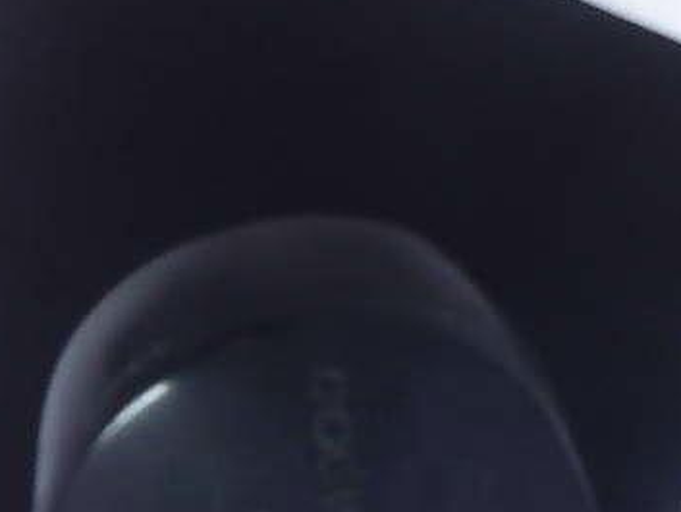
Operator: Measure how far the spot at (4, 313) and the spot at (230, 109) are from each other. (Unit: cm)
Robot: 6.8 cm
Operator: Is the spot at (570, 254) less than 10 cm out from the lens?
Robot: nope
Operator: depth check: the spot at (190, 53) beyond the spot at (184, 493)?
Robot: yep
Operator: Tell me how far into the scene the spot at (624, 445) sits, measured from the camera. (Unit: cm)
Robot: 17.4 cm
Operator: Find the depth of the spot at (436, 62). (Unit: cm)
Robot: 17.0 cm
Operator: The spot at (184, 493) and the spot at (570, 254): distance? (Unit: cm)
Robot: 11.1 cm
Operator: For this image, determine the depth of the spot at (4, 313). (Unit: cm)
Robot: 19.8 cm
